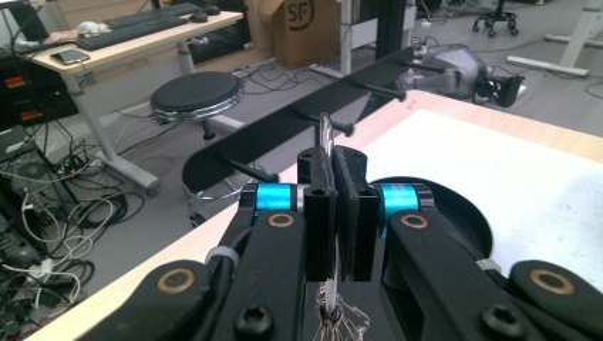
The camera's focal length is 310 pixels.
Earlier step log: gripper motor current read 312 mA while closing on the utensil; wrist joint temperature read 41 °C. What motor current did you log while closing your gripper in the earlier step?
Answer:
I logged a gripper motor current of 312 mA.
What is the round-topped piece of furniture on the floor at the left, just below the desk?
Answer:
A black stool
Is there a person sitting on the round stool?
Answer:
No, it's empty.
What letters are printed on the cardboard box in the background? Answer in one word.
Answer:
SF
Determine whether the black peg rack at 285,128 is positioned farther from the camera than the point at 19,318. Write 1 for yes and 0 for no.
Answer:
0
Would you say the point at 401,31 is behind the point at 205,51, depth-wise, from the camera's view? Write 1 for yes and 0 for no.
Answer:
0
